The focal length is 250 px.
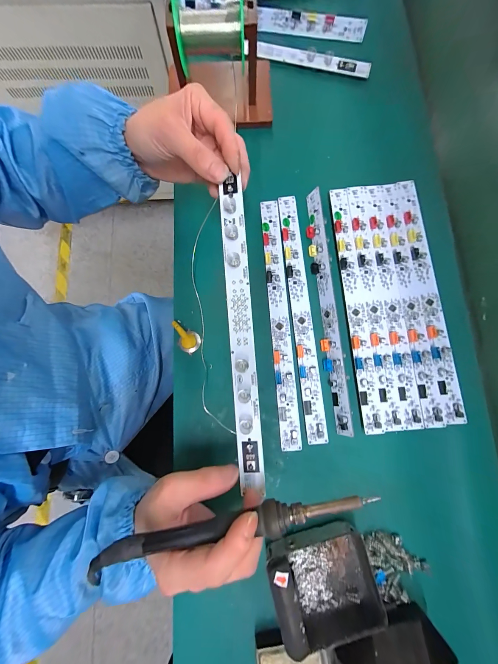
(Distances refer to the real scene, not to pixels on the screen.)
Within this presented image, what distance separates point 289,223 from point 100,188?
21.6 centimetres

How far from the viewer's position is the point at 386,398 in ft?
0.885

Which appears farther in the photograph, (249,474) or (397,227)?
(397,227)

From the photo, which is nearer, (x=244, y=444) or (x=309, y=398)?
(x=244, y=444)

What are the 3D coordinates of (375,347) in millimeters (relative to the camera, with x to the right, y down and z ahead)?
(141, 17, 279)

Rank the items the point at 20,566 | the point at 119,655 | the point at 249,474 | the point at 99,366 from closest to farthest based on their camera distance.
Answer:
the point at 249,474 → the point at 20,566 → the point at 99,366 → the point at 119,655

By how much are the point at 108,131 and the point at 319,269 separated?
0.248 metres

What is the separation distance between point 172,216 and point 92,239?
359mm

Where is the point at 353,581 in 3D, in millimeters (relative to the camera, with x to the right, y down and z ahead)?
(104, 247, 247)

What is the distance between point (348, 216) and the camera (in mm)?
307

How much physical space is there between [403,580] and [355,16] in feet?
2.312

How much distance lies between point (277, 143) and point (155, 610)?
4.754 ft

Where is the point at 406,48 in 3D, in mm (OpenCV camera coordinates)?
(234, -424, 372)

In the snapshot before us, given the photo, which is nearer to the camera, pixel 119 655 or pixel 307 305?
pixel 307 305

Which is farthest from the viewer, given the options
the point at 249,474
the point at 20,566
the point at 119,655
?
the point at 119,655

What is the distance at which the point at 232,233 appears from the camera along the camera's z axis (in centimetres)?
22.7

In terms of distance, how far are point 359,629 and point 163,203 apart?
1.309m

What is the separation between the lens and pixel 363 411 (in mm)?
269

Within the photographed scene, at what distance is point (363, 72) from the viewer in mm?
351

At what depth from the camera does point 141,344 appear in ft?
1.428

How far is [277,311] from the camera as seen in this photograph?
0.943 ft

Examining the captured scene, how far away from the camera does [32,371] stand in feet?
0.858

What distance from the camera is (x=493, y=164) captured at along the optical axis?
439 millimetres
